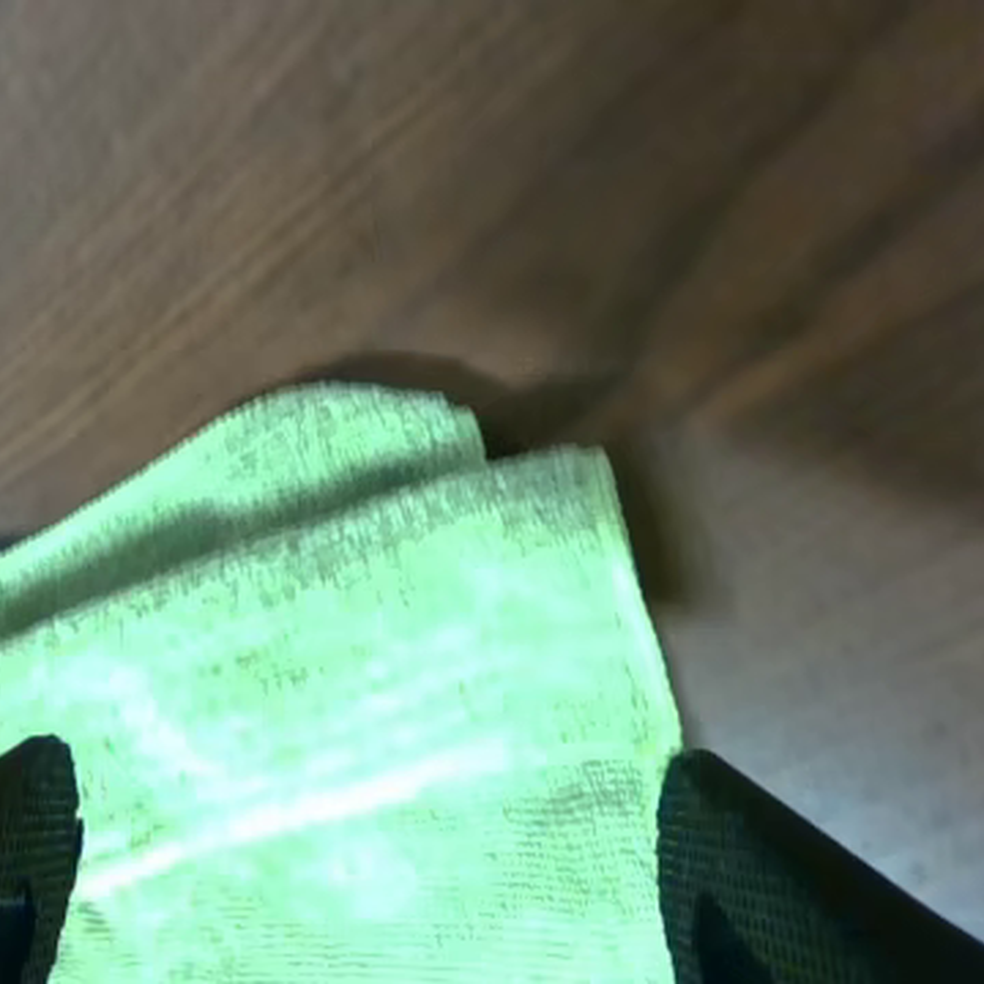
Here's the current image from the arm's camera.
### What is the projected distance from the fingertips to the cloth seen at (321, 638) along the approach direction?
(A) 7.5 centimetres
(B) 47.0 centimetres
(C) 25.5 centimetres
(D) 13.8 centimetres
A

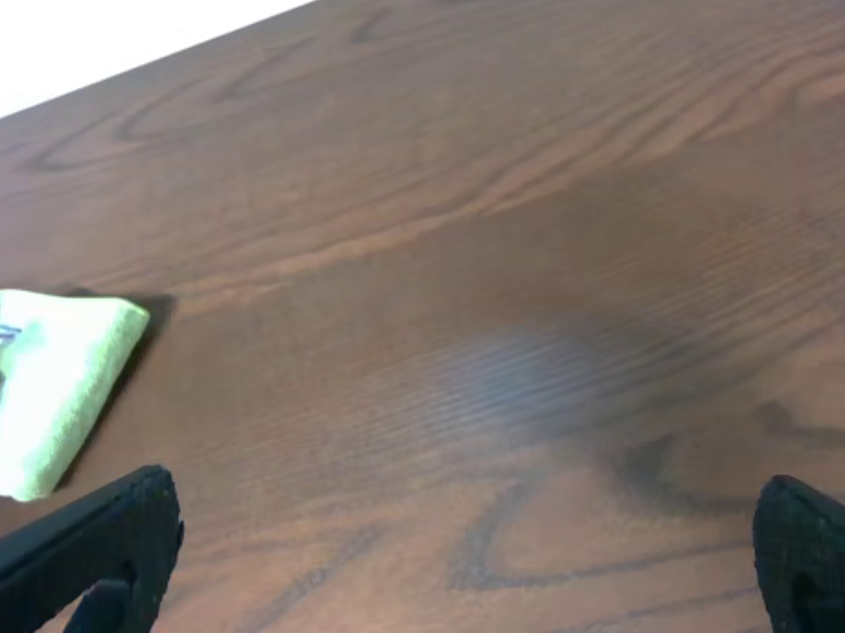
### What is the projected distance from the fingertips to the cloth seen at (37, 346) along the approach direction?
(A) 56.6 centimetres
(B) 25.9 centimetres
B

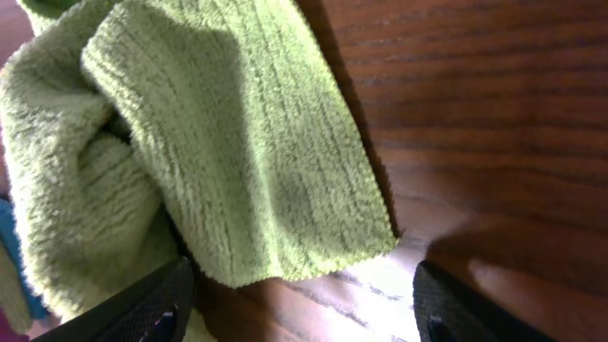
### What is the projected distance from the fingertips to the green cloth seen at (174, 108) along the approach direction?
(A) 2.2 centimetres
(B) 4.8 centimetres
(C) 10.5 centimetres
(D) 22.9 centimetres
B

